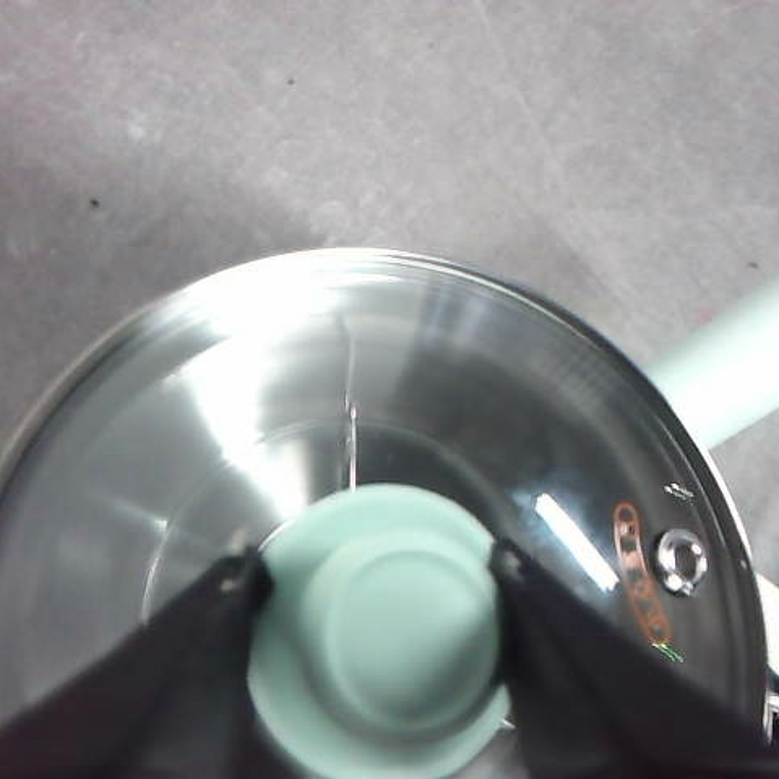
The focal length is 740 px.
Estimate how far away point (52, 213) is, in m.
0.308
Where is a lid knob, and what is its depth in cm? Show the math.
Position in the image: (387, 614)
Endpoints: (253, 631), (500, 631)
Size in the image = 500 - 253 = 247 px
Physical size ≈ 3.7 cm
Depth = focal length × physical size / size in the image = 740 × 3.7 / 247 = 11.1 cm
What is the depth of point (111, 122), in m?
0.321
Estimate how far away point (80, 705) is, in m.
0.078
